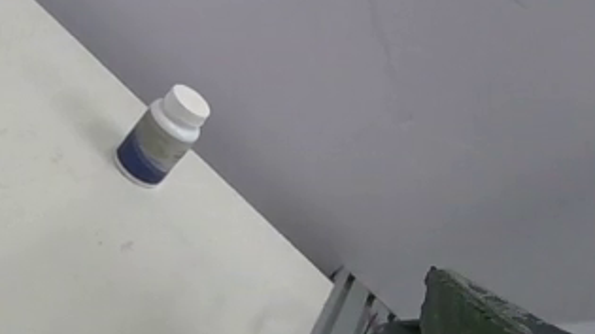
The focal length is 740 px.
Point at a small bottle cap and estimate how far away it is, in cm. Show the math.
Location: (186, 104)
Edges: (166, 97), (208, 114)
Span in the image = √((208 - 166)² + (114 - 97)²) = 45 px
Actual span ≈ 3.8 cm
Distance from the camera = focal length × actual span / span in the image = 740 × 3.8 / 45 = 62.5 cm
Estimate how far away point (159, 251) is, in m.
0.610
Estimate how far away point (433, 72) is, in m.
0.704
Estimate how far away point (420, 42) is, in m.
0.699
